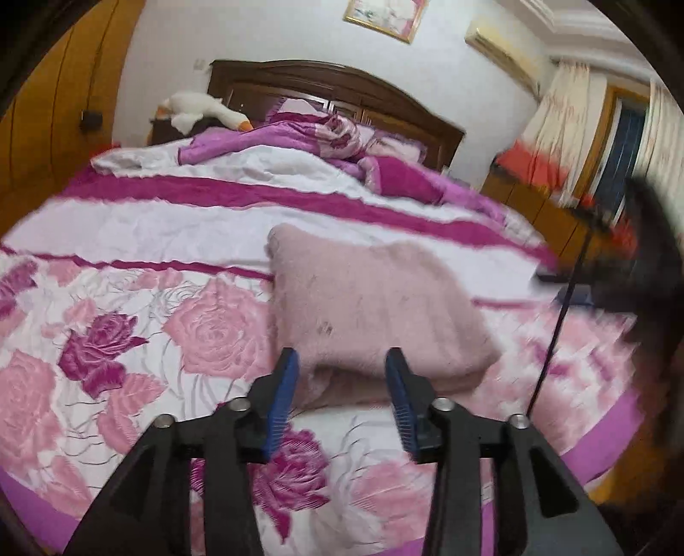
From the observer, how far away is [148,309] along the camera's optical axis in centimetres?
19.3

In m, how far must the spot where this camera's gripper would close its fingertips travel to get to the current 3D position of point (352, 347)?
0.040

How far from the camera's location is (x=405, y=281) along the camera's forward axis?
270 mm

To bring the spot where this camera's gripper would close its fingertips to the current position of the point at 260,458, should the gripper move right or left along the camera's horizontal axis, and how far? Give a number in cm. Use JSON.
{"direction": "left", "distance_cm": 2.3}

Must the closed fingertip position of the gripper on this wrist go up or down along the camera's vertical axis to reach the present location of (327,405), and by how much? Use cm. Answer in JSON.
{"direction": "down", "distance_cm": 5.2}

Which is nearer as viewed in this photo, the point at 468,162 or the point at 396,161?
the point at 396,161

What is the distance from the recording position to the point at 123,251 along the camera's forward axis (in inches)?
9.67

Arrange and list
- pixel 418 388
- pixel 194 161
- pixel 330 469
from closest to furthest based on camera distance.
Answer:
pixel 418 388 → pixel 330 469 → pixel 194 161

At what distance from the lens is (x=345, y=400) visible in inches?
7.21

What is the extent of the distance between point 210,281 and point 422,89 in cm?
218.9

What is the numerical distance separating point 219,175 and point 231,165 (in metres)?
0.045

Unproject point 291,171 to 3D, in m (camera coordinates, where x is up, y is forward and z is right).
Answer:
(0.298, 0.623, -0.129)

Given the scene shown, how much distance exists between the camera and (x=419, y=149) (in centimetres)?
172.3

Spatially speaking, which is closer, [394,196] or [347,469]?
[347,469]

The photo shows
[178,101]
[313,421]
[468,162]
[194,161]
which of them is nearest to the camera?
[313,421]

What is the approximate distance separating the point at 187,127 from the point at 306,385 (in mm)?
1780

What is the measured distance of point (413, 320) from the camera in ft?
0.729

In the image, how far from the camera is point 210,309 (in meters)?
0.220

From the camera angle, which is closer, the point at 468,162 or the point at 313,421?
the point at 313,421

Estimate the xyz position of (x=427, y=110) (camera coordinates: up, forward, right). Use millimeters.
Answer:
(1406, 1664, 683)

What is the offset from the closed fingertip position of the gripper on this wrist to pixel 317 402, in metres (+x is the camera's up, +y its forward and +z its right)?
(-0.047, 0.044, -0.017)

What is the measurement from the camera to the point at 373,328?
19.6cm

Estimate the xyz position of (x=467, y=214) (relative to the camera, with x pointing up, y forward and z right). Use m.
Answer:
(0.231, 0.746, 0.401)

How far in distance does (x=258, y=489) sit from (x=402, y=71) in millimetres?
2294

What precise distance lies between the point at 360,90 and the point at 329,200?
1.606 meters

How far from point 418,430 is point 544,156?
2610 mm

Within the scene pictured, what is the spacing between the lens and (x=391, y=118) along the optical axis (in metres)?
1.667
